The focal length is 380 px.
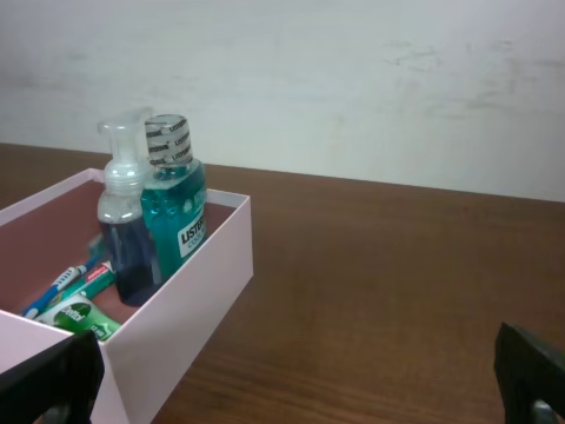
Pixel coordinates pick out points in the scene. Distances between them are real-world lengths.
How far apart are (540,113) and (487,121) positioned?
0.065 meters

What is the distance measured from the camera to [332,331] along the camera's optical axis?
33.6cm

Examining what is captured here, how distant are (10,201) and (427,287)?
57.4 cm

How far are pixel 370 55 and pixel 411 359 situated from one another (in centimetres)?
41.0

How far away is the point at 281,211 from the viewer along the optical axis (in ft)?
1.735

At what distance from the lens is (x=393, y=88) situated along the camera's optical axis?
55.0cm

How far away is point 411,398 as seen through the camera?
27.9 cm

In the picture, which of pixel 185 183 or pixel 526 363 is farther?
pixel 185 183

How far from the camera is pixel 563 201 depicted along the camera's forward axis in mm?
564

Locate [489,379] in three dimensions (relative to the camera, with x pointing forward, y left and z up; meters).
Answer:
(0.293, -0.160, -0.130)

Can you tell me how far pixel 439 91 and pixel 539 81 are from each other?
123mm

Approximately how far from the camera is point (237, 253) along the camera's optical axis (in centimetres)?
35.5

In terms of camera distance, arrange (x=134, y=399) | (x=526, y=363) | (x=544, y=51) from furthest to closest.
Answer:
(x=544, y=51), (x=134, y=399), (x=526, y=363)

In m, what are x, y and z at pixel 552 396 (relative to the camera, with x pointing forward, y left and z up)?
(0.073, -0.052, -0.036)

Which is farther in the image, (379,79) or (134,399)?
(379,79)

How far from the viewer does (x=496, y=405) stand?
0.273 meters

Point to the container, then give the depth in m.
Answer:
[195,283], 0.287 m

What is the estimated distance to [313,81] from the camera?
57.4 centimetres
